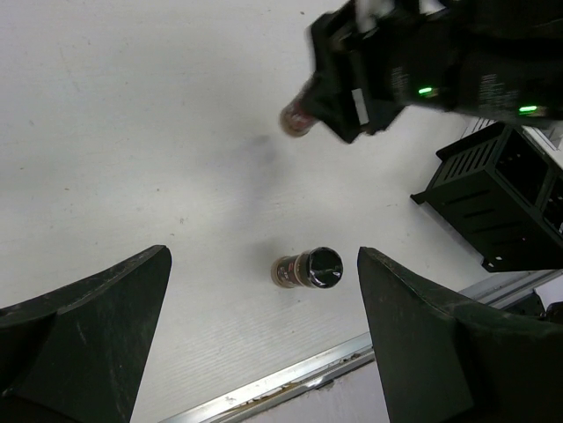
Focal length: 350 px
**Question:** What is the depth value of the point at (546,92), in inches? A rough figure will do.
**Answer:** 7 inches.

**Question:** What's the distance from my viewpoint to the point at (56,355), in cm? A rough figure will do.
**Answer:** 7 centimetres.

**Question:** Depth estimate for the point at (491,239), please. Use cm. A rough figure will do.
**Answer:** 50 centimetres.

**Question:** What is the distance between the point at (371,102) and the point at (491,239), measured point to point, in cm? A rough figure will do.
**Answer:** 37 centimetres.

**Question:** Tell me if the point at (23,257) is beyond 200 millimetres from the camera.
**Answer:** Yes.

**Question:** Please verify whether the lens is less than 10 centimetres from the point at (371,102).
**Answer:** No.

